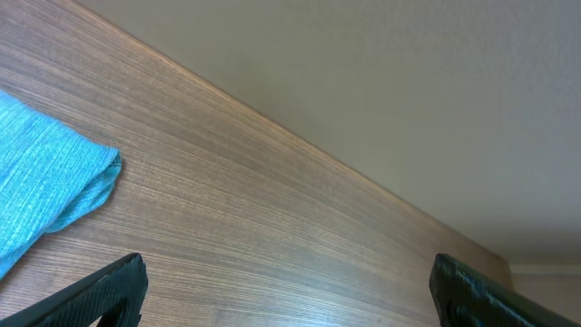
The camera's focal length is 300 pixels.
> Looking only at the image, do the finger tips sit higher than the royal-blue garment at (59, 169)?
No.
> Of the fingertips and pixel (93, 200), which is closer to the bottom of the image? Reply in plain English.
The fingertips are nearer the bottom of the image than pixel (93, 200).
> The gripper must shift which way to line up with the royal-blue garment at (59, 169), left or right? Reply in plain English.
Going by the photo, left.
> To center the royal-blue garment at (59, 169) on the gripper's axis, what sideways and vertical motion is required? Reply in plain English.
The gripper should go 7.8 inches to the left and 1.6 inches down.
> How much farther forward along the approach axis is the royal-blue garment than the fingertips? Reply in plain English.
Still 5.9 inches.
